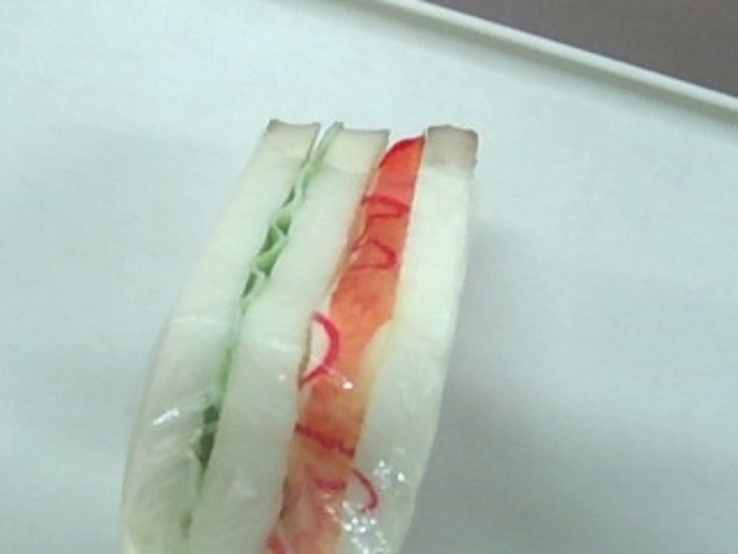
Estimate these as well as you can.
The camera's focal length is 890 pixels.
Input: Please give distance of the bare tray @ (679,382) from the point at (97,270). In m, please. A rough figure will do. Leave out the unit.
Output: 0.18
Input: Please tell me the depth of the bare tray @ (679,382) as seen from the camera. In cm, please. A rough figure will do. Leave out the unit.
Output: 27
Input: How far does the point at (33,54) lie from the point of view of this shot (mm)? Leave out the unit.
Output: 260
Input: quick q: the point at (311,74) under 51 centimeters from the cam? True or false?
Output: true
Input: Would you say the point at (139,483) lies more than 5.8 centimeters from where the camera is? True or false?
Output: true
